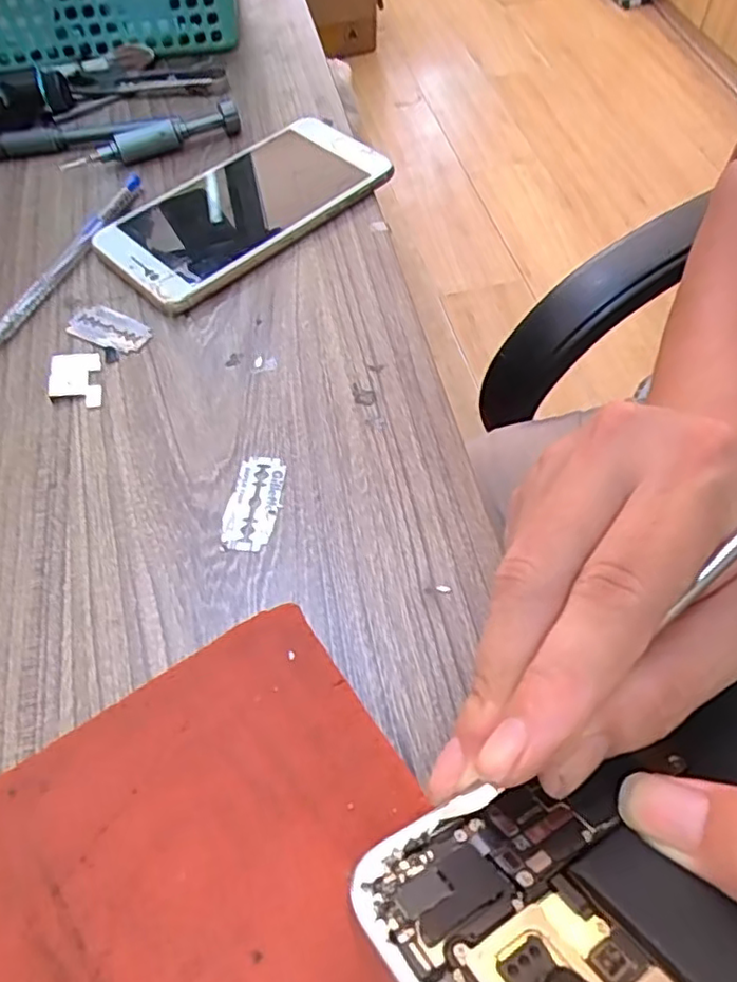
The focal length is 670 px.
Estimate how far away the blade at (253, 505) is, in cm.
26.3
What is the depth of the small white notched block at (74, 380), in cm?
30.2
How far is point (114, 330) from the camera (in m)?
0.318
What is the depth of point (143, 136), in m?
0.382
